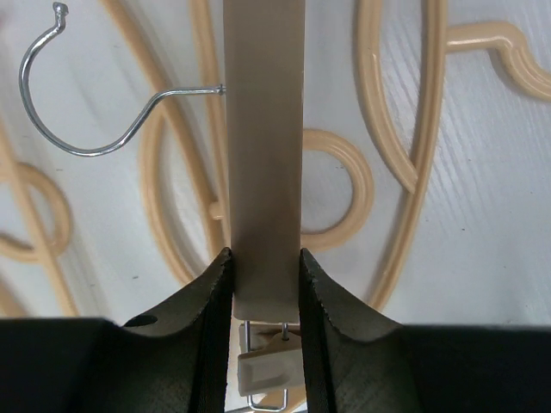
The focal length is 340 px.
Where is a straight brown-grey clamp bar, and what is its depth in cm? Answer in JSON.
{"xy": [263, 29], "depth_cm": 10.9}
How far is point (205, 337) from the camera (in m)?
0.076
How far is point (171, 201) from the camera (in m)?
0.193
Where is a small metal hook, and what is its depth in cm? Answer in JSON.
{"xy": [95, 151], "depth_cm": 19.1}
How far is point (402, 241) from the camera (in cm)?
18.0
